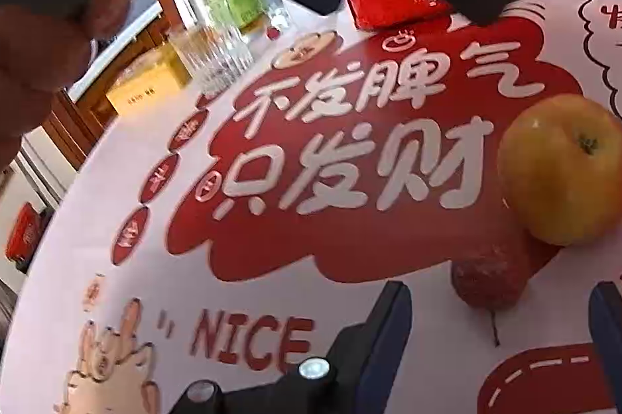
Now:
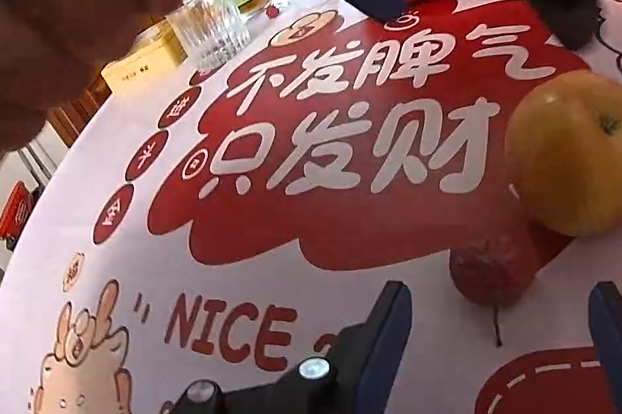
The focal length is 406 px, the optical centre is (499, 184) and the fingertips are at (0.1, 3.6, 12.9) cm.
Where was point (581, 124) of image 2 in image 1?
[563, 146]
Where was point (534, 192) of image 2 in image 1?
[524, 207]
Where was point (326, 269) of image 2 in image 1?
[340, 282]
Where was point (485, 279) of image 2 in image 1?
[483, 289]
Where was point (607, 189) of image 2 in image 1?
[590, 202]
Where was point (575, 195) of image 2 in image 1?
[560, 209]
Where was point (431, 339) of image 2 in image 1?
[433, 340]
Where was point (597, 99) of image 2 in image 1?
[578, 120]
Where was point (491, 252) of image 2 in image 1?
[489, 263]
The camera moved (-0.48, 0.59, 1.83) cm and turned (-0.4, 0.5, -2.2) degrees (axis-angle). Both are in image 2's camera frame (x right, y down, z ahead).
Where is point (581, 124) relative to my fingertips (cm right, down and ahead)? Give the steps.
In image 1: (563, 146)
Lens distortion: small
Corrected for the turn = (563, 146) rotated by (0.4, -0.5, 2.2) degrees = (561, 146)
Shift in y = 146 - 124 = 22 px
Pixels from centre = 146 - 184 = -38 px
Depth = (focal length · move down - pixels from centre · move ahead) / shift = (406 · 0.59 - (-38) · 1.83) / 22 = (239.54 - (-69.54)) / 22 = 309.08 / 22 = 14.0 cm
Right of the camera = (x - centre x) · depth / focal length = (581 - 499) · 14.0 / 406 = 2.8 cm
Down from the camera = (y - centre y) · depth / focal length = (124 - 184) · 14.0 / 406 = -2.1 cm
Offset = (right, down, depth) - fingertips = (2.8, -2.1, 14.0) - (0.1, 3.6, 12.9) = (2.7, -5.7, 1.1) cm
Between the fingers? no
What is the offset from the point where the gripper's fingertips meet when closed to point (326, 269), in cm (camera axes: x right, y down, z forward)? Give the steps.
In image 1: (340, 282)
Lens distortion: too large to triangulate
Depth ≈ 17.7 cm
Right of the camera ≈ -8.2 cm
Down from the camera ≈ 4.0 cm
Offset = (right, down, depth) - fingertips = (-8.2, 4.0, 17.7) - (0.1, 3.6, 12.9) = (-8.3, 0.4, 4.8) cm
Between the fingers? no
